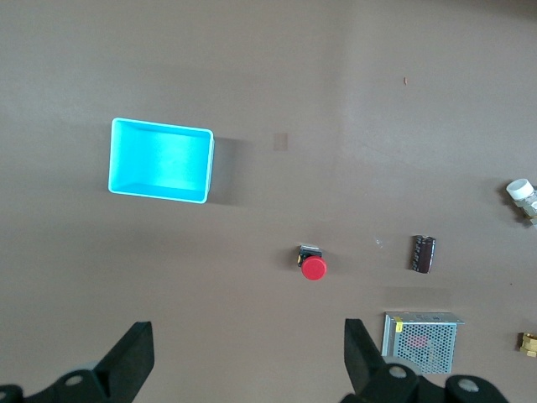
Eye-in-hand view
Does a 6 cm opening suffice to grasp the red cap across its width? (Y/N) Y.
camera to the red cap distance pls 49.9 cm.
